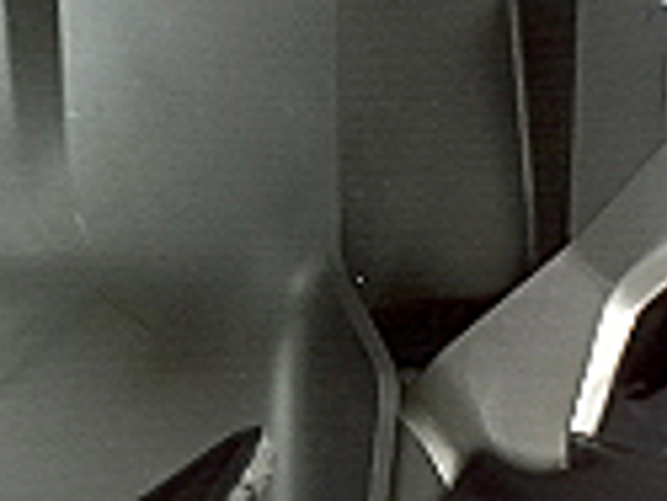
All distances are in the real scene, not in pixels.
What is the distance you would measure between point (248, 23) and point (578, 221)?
262 millimetres

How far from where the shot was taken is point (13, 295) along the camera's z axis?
17.0 cm

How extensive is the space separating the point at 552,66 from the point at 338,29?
0.162m

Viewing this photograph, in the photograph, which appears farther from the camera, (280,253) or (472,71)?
(472,71)

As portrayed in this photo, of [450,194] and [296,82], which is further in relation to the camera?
[450,194]

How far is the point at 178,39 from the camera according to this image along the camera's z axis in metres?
0.197

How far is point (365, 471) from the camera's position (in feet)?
0.699

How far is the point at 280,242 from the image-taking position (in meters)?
0.223

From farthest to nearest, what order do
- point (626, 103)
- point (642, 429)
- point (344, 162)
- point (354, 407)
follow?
point (626, 103) > point (344, 162) > point (354, 407) > point (642, 429)

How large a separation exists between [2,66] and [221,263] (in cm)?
10.6

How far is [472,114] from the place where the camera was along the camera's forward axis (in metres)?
0.333

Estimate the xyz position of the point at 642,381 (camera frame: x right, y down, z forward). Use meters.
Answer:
(0.109, 0.046, 0.169)

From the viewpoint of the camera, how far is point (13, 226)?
16.9cm

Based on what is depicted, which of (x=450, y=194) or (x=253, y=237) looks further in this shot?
(x=450, y=194)

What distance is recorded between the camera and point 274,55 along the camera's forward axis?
220mm

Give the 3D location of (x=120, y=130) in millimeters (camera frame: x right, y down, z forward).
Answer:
(-84, -47, 187)

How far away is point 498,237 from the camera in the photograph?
13.69 inches

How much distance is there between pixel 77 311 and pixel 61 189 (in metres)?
0.047

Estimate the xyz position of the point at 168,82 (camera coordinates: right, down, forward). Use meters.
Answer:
(-0.068, -0.069, 0.196)

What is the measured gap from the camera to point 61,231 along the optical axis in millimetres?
177

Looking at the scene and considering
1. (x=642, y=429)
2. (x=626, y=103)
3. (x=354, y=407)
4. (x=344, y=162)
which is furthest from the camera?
(x=626, y=103)

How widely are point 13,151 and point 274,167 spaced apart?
10.2 cm

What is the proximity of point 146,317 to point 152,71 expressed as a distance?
10.0cm
